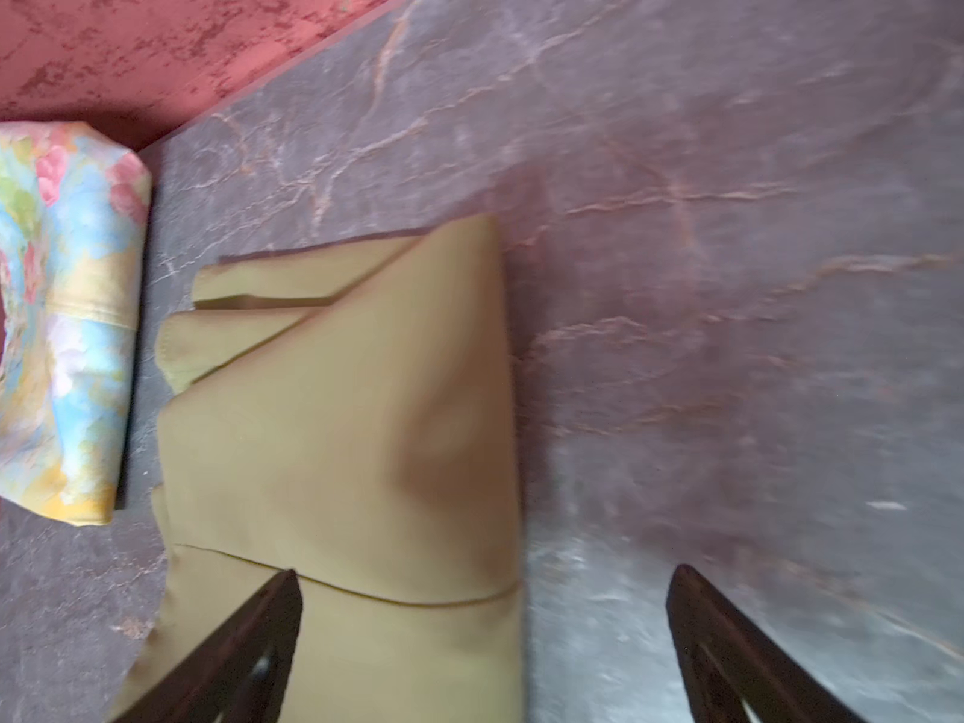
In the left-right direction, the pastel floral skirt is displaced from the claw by 0.269 metres left.
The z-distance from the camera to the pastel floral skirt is 0.253 metres.
